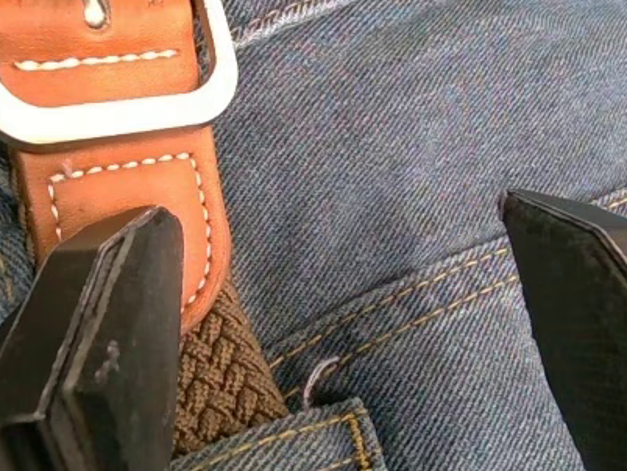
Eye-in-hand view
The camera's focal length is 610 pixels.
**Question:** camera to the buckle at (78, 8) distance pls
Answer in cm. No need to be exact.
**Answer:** Around 10 centimetres.

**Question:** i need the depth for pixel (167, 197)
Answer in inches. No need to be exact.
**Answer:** Around 4 inches.

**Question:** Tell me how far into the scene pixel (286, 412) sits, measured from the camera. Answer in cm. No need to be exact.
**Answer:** Around 10 centimetres.

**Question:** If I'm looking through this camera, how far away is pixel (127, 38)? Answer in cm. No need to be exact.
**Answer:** Around 10 centimetres.

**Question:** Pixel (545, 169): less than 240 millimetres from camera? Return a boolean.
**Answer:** True

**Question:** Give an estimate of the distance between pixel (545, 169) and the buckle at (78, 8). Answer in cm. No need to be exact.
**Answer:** Around 10 centimetres.

